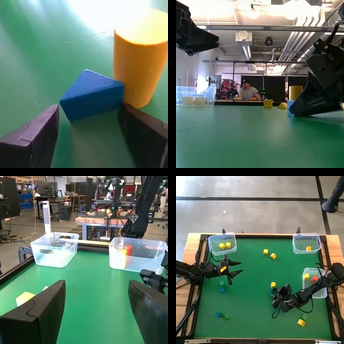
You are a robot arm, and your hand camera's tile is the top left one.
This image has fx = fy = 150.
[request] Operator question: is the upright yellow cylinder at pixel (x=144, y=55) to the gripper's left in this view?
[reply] no
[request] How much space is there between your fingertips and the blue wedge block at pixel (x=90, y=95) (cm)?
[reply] Something like 1.7 centimeters.
